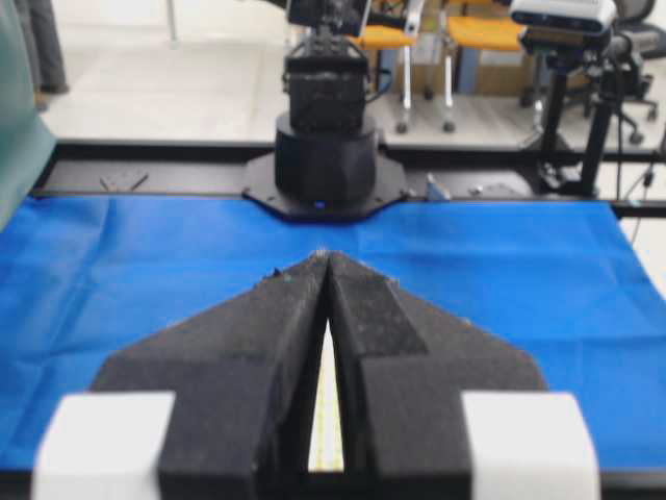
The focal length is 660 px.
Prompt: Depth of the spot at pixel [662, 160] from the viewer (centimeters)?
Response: 84.9 cm

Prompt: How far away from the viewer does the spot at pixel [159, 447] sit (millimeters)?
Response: 56 mm

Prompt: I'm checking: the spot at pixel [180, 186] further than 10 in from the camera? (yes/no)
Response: yes

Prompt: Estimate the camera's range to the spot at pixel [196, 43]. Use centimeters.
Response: 444.1 cm

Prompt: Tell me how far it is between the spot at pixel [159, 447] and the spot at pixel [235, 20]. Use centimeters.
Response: 451.6 cm

